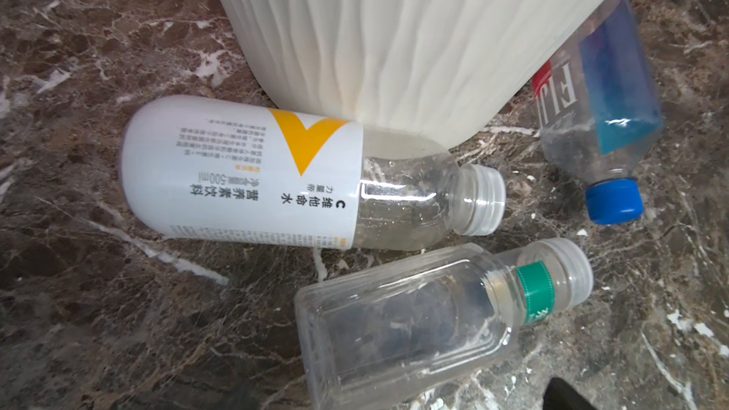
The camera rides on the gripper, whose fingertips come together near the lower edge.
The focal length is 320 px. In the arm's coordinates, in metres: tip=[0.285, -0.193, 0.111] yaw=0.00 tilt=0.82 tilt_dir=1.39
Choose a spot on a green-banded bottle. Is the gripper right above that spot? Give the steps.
Green-banded bottle: at (405, 328)
Going straight down, the gripper lands at: (375, 377)
Gap right in the image ~ 0.013 m
Gap up in the image ~ 0.019 m
Image right, in the arm's axes = (cos(yaw), sin(yaw)) = (cos(0.00), sin(0.00)) = (1.000, 0.000)
Image up, in the arm's axes = (-sin(yaw), cos(yaw)) = (0.000, 1.000)
Move = gap right * image right + gap up * image up = 0.013 * (1.000, 0.000) + 0.019 * (0.000, 1.000) = (0.013, 0.019) m
New position = tip + move = (0.285, -0.193) + (0.013, 0.019) = (0.298, -0.174) m
Distance to move = sqrt(0.013**2 + 0.019**2) = 0.023 m
Lined up (within 0.02 m)? 0.023 >= 0.02, so no
